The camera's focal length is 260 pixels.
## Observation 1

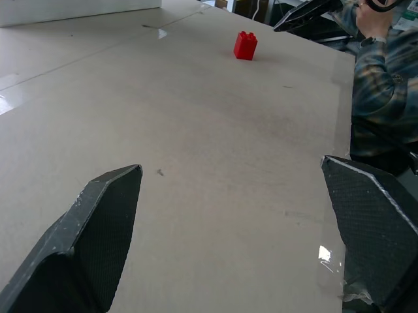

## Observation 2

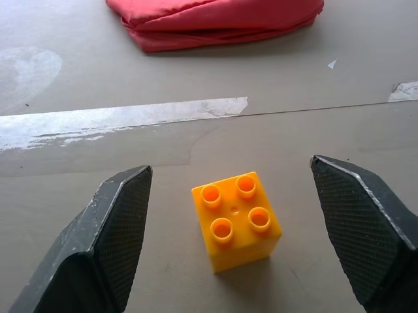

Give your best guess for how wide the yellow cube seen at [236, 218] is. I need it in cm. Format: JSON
{"value_cm": 2.9}
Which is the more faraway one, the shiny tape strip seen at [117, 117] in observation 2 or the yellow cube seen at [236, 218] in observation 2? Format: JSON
{"value": "shiny tape strip"}
